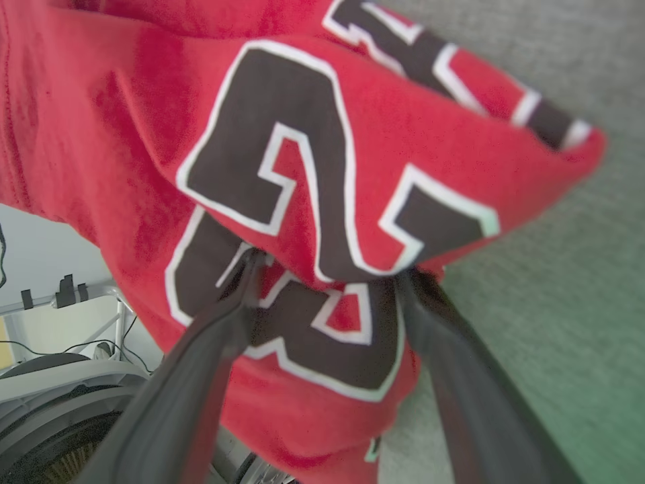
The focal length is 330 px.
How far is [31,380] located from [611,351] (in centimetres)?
32.3

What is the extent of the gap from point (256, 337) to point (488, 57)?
0.287 ft

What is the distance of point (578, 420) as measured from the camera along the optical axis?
0.244ft

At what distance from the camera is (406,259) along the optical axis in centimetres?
7.1

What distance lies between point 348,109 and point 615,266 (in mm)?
62

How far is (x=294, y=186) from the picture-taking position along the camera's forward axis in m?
0.085

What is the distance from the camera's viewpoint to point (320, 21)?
0.078m

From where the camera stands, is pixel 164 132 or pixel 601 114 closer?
pixel 601 114

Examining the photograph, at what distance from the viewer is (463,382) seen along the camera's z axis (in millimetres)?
65

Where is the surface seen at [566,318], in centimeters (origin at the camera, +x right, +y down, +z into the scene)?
(5.3, 1.7, 7.0)

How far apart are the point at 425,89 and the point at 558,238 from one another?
0.041 metres

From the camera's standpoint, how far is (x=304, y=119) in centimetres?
7.8

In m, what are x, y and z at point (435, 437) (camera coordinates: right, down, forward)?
(0.036, 0.063, 0.105)

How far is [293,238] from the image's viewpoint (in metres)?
0.090

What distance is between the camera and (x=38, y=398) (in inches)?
8.95

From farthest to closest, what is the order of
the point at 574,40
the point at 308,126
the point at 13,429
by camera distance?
1. the point at 13,429
2. the point at 308,126
3. the point at 574,40

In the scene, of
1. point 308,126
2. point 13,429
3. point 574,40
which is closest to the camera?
point 574,40

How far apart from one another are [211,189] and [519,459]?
0.287 ft

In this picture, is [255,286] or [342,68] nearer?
[342,68]

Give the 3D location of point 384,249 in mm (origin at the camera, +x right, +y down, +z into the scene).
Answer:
(13, 1, 72)

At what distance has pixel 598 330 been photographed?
67mm

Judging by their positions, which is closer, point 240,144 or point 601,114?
point 601,114

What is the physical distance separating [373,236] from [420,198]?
1.3 cm
